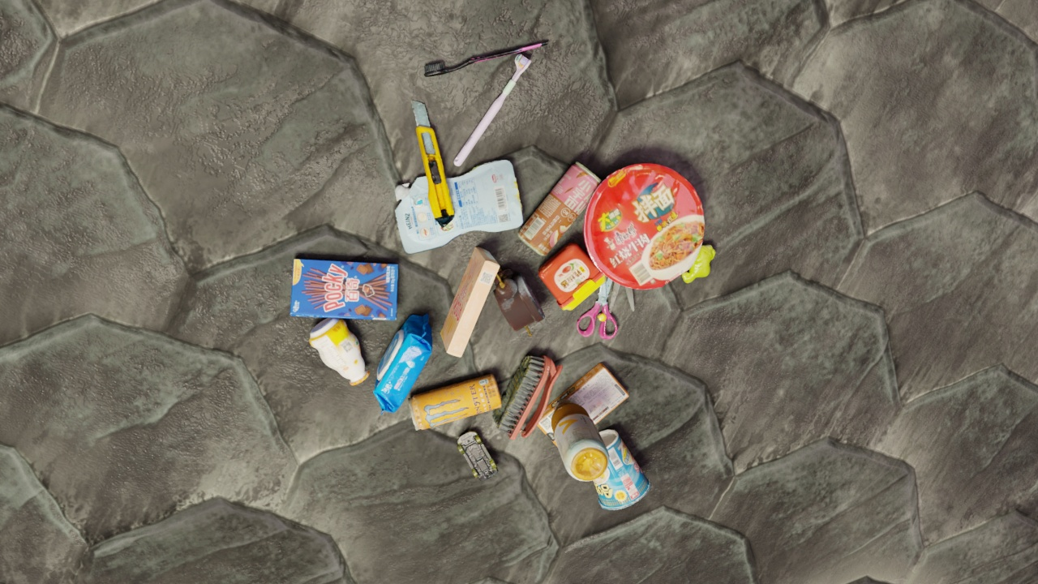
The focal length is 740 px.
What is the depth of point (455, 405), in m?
1.185
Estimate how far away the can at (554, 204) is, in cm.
114.9
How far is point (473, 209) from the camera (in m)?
1.111
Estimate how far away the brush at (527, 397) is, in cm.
123.3
